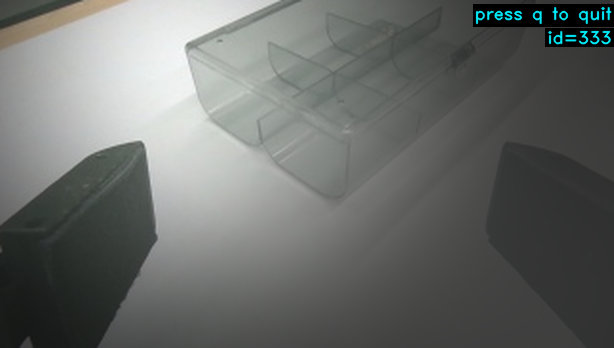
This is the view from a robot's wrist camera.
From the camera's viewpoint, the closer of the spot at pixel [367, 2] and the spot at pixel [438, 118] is the spot at pixel [438, 118].
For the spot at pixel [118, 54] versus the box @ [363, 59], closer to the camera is the box @ [363, 59].
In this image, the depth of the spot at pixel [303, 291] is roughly 177 millimeters.
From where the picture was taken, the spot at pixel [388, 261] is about 186 millimeters away.
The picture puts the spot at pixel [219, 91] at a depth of 234 millimeters.
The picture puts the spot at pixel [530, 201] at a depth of 86 millimeters.
